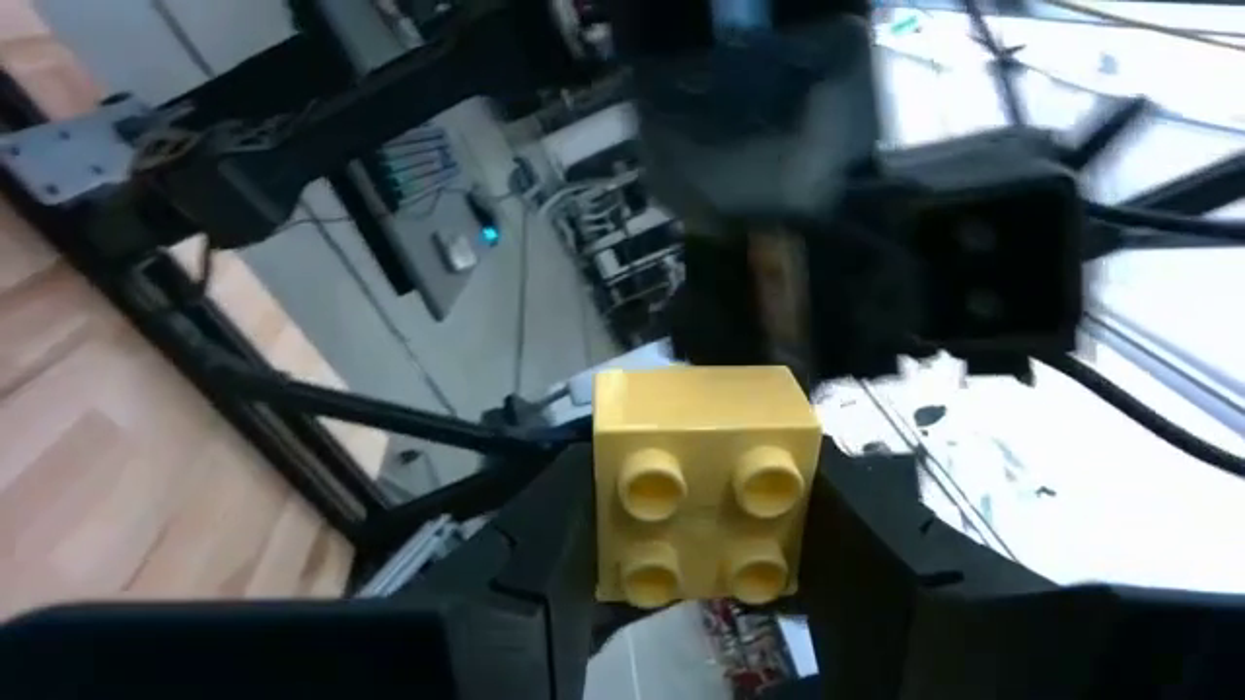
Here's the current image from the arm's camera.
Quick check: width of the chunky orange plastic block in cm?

2.9

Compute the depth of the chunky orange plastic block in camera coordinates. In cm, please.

8.4

